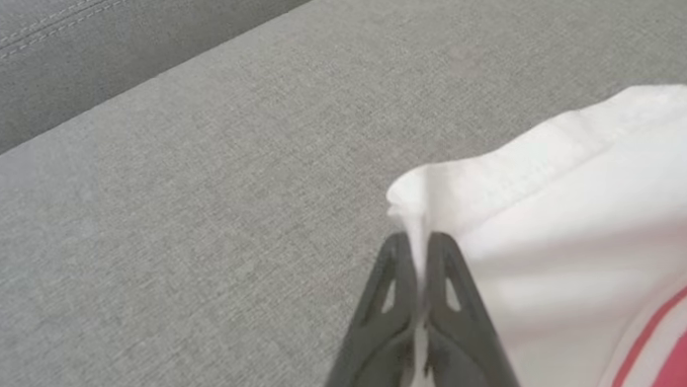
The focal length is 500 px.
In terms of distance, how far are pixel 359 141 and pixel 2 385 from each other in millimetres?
155

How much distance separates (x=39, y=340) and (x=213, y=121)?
0.111 metres

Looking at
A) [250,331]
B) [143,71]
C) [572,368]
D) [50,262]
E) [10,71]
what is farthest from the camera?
[143,71]

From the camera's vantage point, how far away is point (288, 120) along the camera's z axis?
0.232 metres

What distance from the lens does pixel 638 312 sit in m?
0.139

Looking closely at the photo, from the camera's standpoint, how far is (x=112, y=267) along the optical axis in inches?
7.80

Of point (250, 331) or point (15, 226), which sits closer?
point (250, 331)

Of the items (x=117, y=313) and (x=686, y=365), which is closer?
(x=686, y=365)

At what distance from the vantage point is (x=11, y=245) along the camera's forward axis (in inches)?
8.43

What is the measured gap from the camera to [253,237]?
196 mm

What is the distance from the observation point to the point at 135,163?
9.04 inches

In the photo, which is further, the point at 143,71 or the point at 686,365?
the point at 143,71

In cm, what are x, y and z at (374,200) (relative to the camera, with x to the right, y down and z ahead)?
(1.3, 0.3, 19.8)

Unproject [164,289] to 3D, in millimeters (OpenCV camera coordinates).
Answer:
(-64, 35, 189)

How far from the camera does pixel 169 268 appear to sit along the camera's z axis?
0.194 metres

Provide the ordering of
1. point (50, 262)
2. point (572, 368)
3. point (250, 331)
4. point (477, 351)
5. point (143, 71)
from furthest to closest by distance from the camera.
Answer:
point (143, 71) > point (50, 262) > point (250, 331) > point (572, 368) > point (477, 351)

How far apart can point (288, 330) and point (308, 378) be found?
1.8cm

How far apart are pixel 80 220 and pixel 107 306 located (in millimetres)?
45

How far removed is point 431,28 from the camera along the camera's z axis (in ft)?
0.845

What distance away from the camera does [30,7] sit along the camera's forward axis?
13.85 inches

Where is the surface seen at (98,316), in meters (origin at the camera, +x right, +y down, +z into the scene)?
(-0.086, 0.044, 0.188)

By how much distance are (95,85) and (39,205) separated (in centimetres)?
17.5

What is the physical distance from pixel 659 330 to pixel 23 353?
0.214 m
